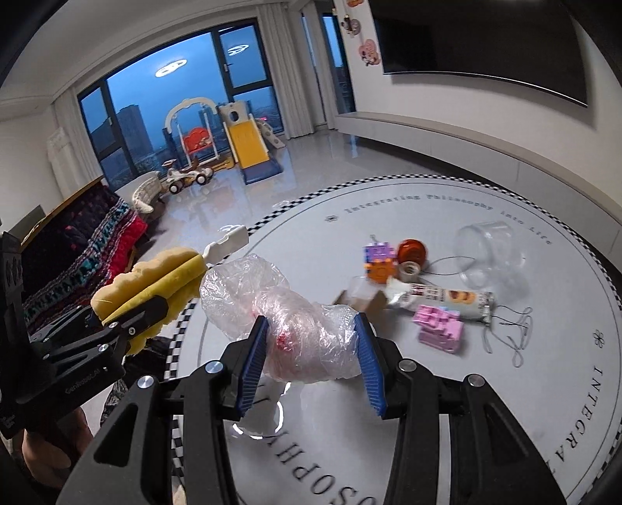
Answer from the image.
[request] The surface at (x=187, y=178) vs the orange cup seen at (x=414, y=249): is the first one farther from the camera? (Y/N)
[reply] Y
[request] is the surface at (x=161, y=216) further away than 100 cm from cam
(Y/N)
[reply] Y
[request] does the snack wrapper seen at (x=447, y=299) sit further than 50 cm away from the lens
(Y/N)
[reply] N
[request] I'm trying to figure out if the surface at (x=334, y=127) or the tape roll seen at (x=408, y=269) is closer to the camera. Which? Tell me briefly.
[reply] That would be the tape roll seen at (x=408, y=269).
[request] camera to the surface at (x=269, y=270) distance pls
Round it. Tell me briefly.
[reply] 15 cm, roughly.
[request] The surface at (x=184, y=154) vs the surface at (x=492, y=282), which is nearer the lens? Tell me briefly.
[reply] The surface at (x=492, y=282) is closer to the camera.
[request] I'm wondering how far the orange cup seen at (x=414, y=249) is from the snack wrapper seen at (x=447, y=299). Round it. Tell me briefly.
[reply] roughly 8 cm
